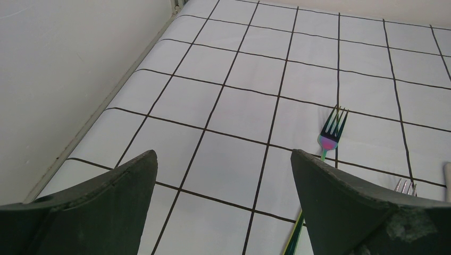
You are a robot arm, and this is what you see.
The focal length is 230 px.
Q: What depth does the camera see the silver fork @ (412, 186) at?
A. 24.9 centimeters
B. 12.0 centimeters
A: A
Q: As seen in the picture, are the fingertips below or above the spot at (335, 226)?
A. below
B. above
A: B
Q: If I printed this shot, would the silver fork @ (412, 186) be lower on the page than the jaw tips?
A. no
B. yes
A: B
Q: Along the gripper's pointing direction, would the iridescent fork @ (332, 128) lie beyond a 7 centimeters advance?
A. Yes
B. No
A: A
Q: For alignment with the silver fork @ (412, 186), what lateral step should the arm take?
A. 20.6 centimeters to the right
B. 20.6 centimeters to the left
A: A
